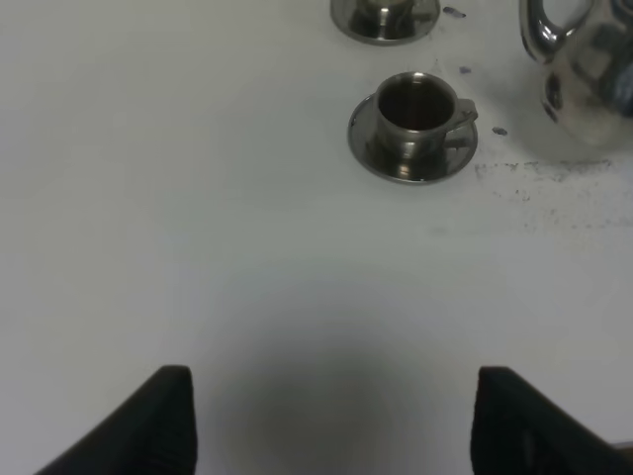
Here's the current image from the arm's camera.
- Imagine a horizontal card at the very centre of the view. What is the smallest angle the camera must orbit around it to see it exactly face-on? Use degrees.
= 32
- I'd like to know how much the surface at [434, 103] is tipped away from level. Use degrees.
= 62
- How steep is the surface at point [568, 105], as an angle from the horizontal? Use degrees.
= 86
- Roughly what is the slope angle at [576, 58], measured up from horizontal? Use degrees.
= 72
